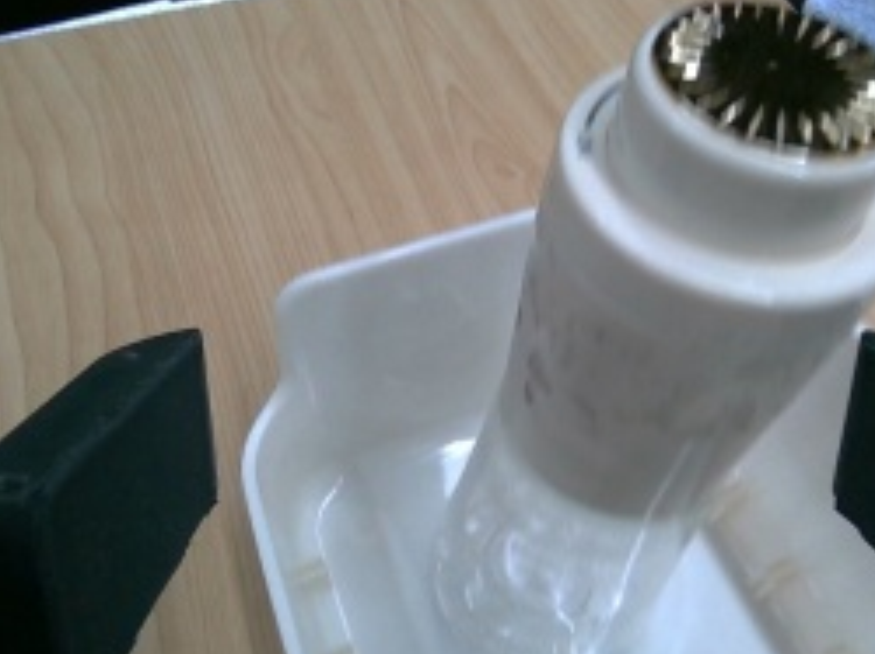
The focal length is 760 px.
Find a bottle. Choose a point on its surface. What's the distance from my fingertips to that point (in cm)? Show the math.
Where the fingertips would meet: at (517, 369), depth ≈ 11.2 cm
Bottle: at (729, 211), depth ≈ 8.1 cm
Forward = object depth - fingertip depth = 8.1 - 11.2 = -3.1 cm
Right of the fingertips ≈ 2.0 cm
Down from the fingertips ≈ -1.9 cm
Total distance = √(forward² + right² + down²) = √((-3.1)² + 2.0² + (-1.9)²) = 4.1 cm
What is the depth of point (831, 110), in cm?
8.1
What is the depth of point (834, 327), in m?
0.091
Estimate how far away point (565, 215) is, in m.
0.093
